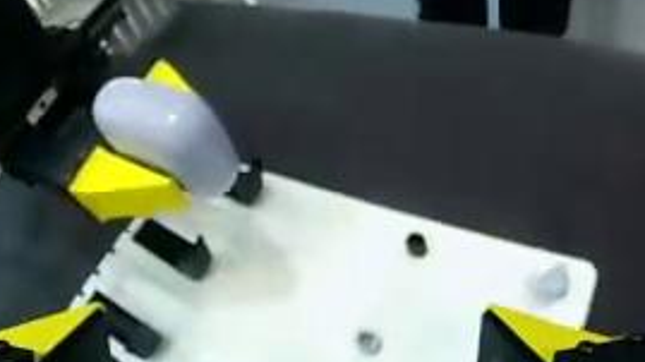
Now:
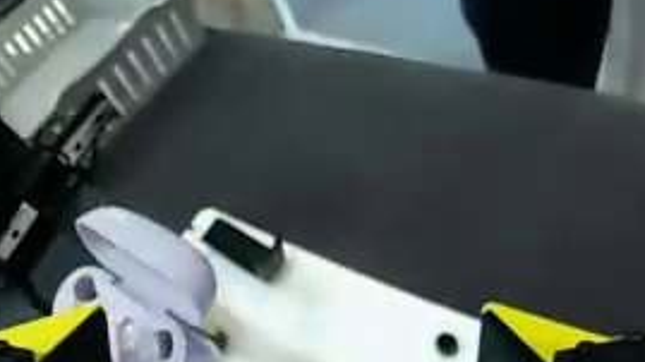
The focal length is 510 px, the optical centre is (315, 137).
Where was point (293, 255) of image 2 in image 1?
[271, 181]
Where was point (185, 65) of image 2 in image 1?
[161, 32]
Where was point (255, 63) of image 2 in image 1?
[230, 25]
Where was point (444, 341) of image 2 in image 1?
[414, 240]
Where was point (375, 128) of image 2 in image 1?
[342, 69]
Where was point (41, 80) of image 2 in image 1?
hidden
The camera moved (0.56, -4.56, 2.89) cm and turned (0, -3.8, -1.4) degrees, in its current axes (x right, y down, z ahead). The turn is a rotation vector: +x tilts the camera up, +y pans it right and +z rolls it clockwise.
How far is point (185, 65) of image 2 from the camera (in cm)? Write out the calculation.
In image 1: (161, 32)
Lens distortion: too large to triangulate
Depth ≈ 50.6 cm
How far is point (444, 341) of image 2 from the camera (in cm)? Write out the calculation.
In image 1: (414, 240)
Lens distortion: too large to triangulate
Depth ≈ 23.7 cm
